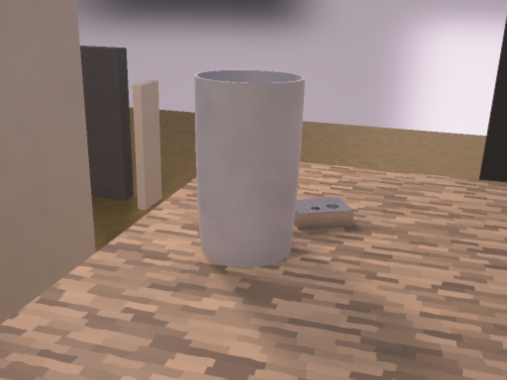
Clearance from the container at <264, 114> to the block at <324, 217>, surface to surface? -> 30 millimetres
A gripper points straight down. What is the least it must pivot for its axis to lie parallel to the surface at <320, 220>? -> 0 degrees
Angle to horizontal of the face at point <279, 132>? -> 90 degrees
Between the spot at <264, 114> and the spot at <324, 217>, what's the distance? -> 201 millimetres
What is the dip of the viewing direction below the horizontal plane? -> 19 degrees
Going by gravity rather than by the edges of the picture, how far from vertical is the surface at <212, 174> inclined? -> 2 degrees
